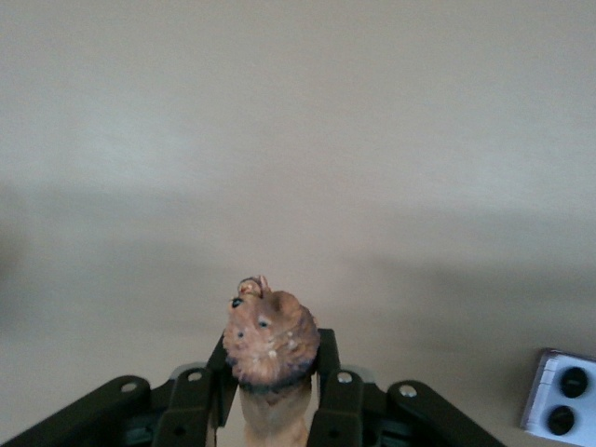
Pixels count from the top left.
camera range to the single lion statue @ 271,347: 115 mm.
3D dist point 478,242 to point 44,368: 456 mm.
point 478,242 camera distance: 340 mm.
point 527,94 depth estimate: 323 mm.
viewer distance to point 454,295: 346 mm.
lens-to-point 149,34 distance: 331 mm.
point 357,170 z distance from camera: 337 mm.
